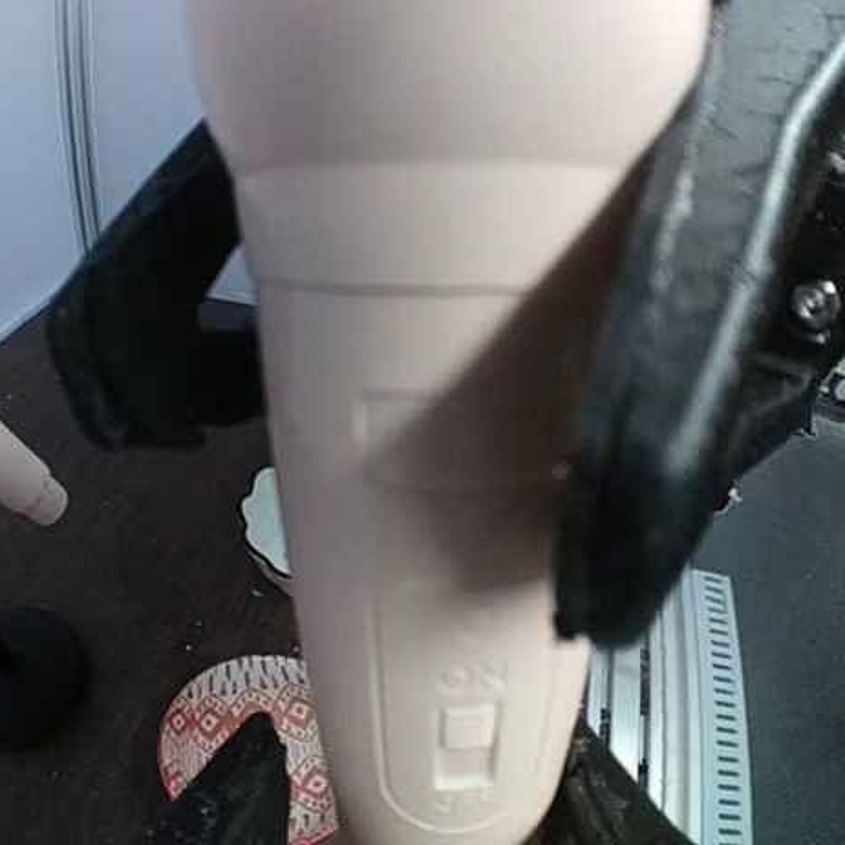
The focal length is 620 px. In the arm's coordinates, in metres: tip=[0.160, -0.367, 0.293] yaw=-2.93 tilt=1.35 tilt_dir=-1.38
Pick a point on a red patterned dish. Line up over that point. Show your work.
Red patterned dish: at (251, 684)
Going straight down, the gripper lands at: (414, 743)
Error right in the picture ≈ -0.077 m
Error up in the picture ≈ 0.133 m
Picture right, in the arm's axes = (cos(yaw), sin(yaw)) = (cos(-2.93), sin(-2.93)) = (-0.978, -0.210)
Picture up, in the arm's axes = (-sin(yaw), cos(yaw)) = (0.210, -0.978)
Move = error right * picture right + error up * picture up = -0.077 * (-0.978, -0.210) + 0.133 * (0.210, -0.978) = (0.103, -0.114) m
Target = tip + move = (0.160, -0.367) + (0.103, -0.114) = (0.263, -0.481) m
Distance to move = sqrt(0.103^2 + (-0.114)^2) = 0.154 m
Already lined up (within 0.02 m)? 0.154 >= 0.02, so no
